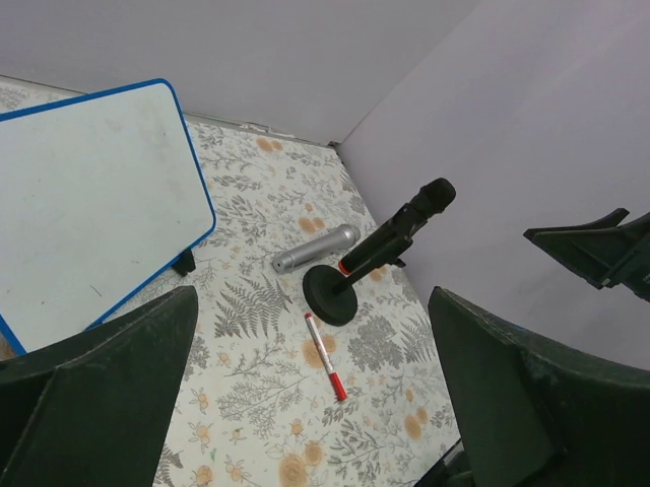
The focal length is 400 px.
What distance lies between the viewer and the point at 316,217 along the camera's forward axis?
0.814 m

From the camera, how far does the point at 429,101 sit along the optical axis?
912 mm

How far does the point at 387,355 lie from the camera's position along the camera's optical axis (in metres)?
0.719

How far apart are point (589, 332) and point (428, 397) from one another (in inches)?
12.64

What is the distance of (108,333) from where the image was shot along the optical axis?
0.095 m

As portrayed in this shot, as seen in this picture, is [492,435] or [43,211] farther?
[43,211]

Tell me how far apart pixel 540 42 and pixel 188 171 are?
2.305 feet

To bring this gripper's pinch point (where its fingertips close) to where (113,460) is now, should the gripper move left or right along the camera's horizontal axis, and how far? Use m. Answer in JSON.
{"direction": "left", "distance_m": 0.045}

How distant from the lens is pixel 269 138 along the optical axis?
86.3 cm

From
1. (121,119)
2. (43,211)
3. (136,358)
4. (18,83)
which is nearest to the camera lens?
(136,358)

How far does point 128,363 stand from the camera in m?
0.096

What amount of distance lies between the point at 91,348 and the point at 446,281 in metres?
0.891

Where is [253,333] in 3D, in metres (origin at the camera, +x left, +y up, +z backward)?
(0.089, -0.121, -0.559)

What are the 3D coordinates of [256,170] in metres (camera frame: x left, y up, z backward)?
(0.117, 0.147, -0.769)

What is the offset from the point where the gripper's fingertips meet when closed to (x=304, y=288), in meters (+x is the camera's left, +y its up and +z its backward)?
(0.020, -0.052, -0.521)

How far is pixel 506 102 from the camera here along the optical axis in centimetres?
80.1

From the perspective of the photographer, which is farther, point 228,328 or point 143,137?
point 228,328

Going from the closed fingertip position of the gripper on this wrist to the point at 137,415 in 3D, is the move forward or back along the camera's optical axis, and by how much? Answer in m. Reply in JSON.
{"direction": "back", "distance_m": 0.049}

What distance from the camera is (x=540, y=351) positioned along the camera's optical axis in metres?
0.085

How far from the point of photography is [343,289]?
68.4cm

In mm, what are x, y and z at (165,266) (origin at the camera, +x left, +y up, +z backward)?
(189, -24, -494)

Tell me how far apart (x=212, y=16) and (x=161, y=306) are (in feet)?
2.074

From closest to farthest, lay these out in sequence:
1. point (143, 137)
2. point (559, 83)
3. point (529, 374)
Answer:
point (529, 374)
point (143, 137)
point (559, 83)

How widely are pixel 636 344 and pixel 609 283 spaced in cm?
36.5

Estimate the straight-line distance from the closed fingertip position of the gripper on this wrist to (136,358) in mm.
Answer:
67

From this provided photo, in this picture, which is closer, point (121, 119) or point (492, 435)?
point (492, 435)

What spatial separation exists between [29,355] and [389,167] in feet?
3.170
